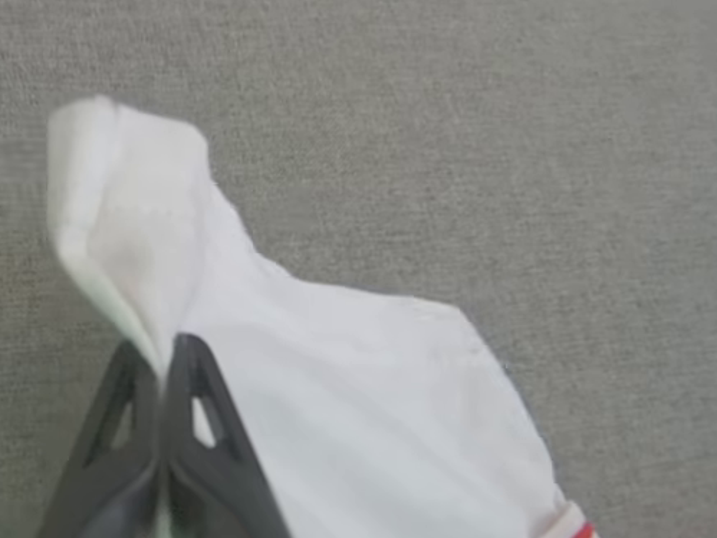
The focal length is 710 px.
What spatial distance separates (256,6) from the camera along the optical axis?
200mm

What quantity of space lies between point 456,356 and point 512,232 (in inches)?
1.82

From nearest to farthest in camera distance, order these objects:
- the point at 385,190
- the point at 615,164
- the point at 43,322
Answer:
the point at 43,322
the point at 385,190
the point at 615,164

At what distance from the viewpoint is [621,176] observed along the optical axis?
23.9 centimetres

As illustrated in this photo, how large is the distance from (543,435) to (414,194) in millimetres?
69

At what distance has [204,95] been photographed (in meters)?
0.181

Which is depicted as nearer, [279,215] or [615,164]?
[279,215]

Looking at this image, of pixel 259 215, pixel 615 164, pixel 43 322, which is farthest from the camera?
pixel 615 164

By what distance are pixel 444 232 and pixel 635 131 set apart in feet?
0.277

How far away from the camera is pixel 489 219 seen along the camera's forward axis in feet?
0.686

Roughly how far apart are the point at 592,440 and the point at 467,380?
0.041 m

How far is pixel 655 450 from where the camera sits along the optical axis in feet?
0.686

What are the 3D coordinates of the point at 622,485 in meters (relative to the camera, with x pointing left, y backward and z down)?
(-0.065, -0.200, 0.055)

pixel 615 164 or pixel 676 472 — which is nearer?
pixel 676 472

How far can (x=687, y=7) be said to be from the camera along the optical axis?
11.43 inches

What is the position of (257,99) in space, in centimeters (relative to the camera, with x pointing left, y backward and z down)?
(2.6, -18.8, -4.5)

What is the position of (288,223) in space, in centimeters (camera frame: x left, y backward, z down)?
(1.7, -17.9, -1.2)

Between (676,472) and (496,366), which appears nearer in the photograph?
(496,366)

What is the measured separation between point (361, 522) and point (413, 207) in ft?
0.278

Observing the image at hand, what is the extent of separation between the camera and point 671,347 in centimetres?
22.4

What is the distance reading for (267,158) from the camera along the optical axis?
7.19 inches

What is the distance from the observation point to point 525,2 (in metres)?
0.252

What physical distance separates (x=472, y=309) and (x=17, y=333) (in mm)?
115
